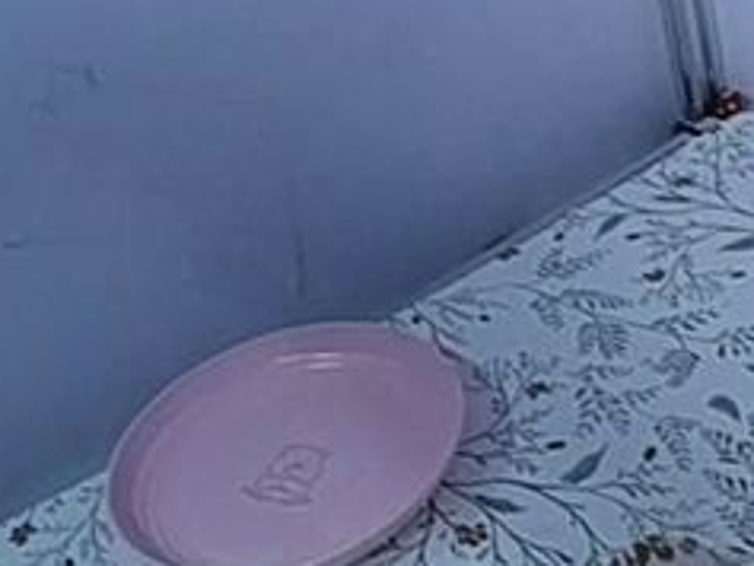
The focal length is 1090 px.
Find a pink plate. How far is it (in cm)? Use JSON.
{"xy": [300, 446], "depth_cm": 58.7}
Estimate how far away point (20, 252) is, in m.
0.655
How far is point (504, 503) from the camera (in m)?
0.503
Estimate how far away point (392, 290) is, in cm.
76.6
